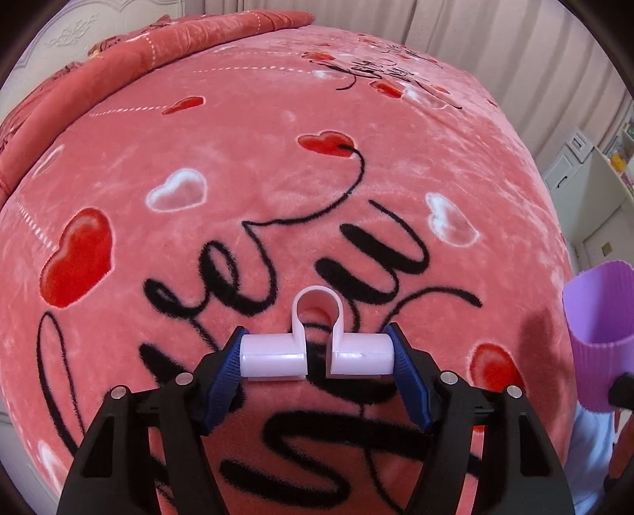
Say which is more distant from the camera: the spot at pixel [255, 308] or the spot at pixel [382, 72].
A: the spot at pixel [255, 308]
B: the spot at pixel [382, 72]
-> B
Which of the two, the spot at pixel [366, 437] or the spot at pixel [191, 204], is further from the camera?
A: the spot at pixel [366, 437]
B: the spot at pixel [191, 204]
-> B
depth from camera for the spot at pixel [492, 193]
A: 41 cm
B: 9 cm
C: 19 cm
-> C
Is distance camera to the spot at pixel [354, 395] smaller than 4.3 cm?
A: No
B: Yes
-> A
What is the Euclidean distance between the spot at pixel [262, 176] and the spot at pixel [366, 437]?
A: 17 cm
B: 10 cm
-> A
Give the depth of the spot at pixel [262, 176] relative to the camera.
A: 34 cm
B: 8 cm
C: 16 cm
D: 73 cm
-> C
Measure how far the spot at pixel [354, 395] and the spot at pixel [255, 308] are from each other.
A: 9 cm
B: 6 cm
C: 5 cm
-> B
